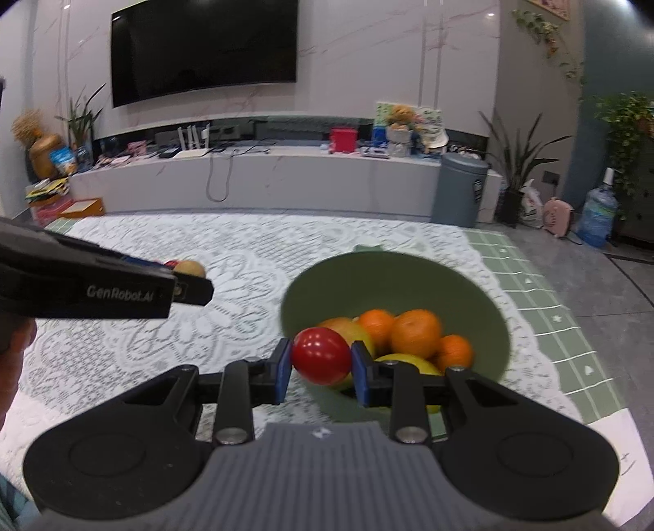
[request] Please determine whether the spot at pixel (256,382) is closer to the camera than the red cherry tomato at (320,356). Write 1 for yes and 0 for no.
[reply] 1
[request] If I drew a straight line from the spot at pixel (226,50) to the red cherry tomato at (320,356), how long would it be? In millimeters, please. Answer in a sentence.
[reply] The straight-line distance between the spot at pixel (226,50) and the red cherry tomato at (320,356) is 1810 mm.
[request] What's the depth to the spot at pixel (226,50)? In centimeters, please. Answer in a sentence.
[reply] The camera sees the spot at pixel (226,50) at a depth of 130.5 cm.
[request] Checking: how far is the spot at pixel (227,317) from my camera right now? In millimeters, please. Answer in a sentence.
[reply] In camera coordinates, the spot at pixel (227,317) has a depth of 353 mm.
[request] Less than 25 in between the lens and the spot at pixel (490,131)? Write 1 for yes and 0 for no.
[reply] 0
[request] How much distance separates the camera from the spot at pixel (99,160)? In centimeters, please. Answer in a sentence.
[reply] The range from the camera to the spot at pixel (99,160) is 163.9 cm.
